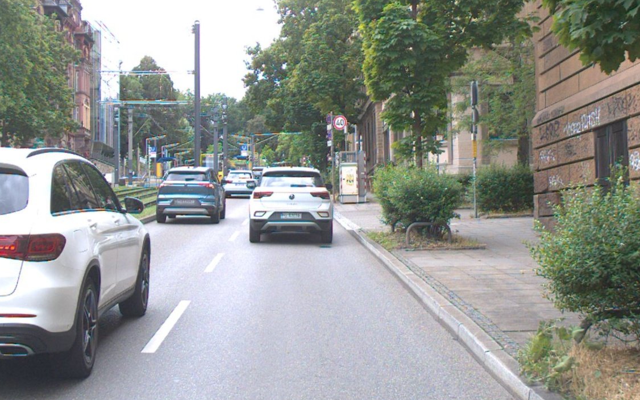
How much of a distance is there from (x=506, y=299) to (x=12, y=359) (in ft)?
18.7

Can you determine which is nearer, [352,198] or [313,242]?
[313,242]

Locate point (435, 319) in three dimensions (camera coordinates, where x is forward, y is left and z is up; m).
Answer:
(9.55, -1.19, -1.18)

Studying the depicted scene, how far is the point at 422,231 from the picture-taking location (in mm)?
16433

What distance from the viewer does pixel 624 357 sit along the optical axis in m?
6.24

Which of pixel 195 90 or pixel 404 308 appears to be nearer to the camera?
pixel 404 308

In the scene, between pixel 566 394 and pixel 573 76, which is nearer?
pixel 566 394

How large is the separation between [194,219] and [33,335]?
75.7 feet

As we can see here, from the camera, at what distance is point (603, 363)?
6150mm

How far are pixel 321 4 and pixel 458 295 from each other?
3293 centimetres

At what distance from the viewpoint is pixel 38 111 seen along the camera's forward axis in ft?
196

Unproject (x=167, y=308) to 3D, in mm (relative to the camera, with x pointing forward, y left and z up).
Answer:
(10118, 1677, -1131)

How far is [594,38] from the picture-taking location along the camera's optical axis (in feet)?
17.9

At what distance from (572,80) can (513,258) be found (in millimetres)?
4845

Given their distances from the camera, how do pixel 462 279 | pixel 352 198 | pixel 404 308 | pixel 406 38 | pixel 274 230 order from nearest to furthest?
1. pixel 404 308
2. pixel 462 279
3. pixel 406 38
4. pixel 274 230
5. pixel 352 198

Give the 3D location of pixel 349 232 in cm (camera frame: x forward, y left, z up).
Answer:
(2261, -72, -75)

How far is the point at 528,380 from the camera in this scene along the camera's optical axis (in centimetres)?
636

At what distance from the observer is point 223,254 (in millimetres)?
16463

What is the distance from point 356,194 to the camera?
37765mm

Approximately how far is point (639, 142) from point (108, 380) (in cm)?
958

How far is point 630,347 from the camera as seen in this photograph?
21.3 ft

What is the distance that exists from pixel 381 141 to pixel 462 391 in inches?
1857

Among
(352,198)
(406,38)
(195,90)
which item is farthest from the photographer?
(195,90)
